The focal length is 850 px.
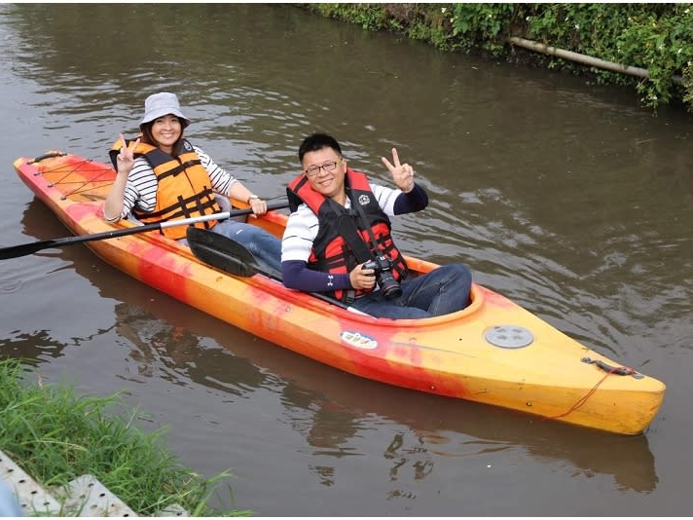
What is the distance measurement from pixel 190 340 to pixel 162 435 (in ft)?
3.60

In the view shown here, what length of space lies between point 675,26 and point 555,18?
5.31ft

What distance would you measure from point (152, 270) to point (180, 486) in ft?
7.59

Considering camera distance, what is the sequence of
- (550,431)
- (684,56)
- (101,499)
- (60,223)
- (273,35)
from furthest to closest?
(273,35) > (684,56) > (60,223) > (550,431) > (101,499)

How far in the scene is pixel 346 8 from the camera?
12469 mm

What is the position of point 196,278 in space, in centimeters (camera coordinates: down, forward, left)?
(12, 534, 94)

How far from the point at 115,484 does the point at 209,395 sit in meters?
1.32

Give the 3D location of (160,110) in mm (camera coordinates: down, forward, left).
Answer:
(-951, 5438, 1187)

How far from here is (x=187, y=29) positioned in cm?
1219

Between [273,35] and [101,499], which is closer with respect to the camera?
[101,499]

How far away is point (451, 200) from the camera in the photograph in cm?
691

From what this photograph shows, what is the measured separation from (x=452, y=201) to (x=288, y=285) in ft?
8.20

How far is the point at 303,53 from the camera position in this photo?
11102mm

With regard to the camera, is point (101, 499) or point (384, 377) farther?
point (384, 377)

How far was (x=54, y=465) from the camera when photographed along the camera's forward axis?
3.32 m

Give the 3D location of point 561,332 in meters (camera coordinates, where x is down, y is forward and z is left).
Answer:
(0.40, 4.66, -1.17)

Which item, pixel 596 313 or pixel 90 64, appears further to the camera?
pixel 90 64

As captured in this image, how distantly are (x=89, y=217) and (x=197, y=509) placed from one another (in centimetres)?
346

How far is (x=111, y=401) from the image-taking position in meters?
3.89

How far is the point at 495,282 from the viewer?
568 centimetres

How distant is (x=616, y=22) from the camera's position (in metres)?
9.08

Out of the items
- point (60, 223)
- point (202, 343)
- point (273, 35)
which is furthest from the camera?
point (273, 35)

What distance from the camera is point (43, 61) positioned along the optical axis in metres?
10.4
